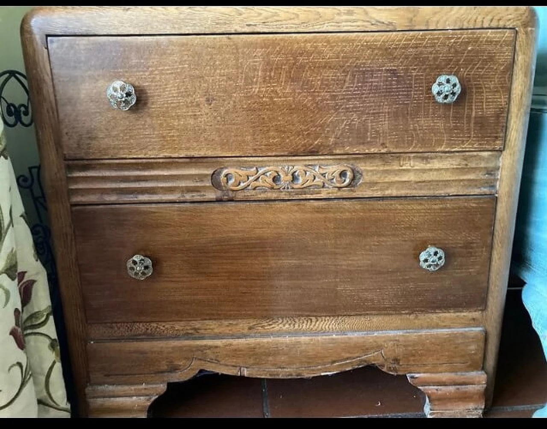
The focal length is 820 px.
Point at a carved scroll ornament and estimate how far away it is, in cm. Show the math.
Location: (284, 177)
Edge pixels: (212, 179), (357, 175)
Size in pixels = √((357 − 212)² + (179 − 175)²) = 145 px
Physical size ≈ 22.5 cm
Distance = focal length × physical size / size in pixels = 820 × 22.5 / 145 = 127.2 cm
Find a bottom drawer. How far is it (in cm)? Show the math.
Location: (282, 258)
Edge pixels: (78, 262), (489, 252)
Size in pixels = √((489 − 78)² + (262 − 252)²) = 411 px
Physical size ≈ 66.1 cm
Distance = focal length × physical size / size in pixels = 820 × 66.1 / 411 = 131.9 cm
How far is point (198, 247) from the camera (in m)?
1.311
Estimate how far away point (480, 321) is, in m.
1.379
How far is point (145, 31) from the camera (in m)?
1.205
